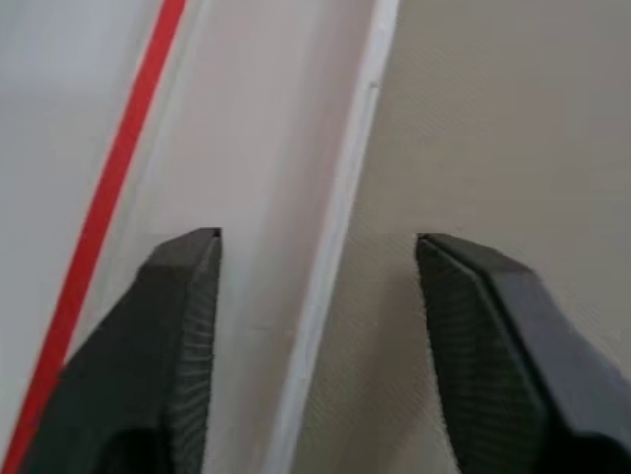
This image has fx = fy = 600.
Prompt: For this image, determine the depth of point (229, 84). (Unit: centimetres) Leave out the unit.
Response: 12

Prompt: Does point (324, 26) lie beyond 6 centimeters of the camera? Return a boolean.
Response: True

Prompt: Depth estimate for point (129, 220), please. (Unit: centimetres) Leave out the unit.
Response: 11

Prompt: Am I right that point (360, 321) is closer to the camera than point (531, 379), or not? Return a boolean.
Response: False

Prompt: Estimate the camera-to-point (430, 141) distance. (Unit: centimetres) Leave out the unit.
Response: 11

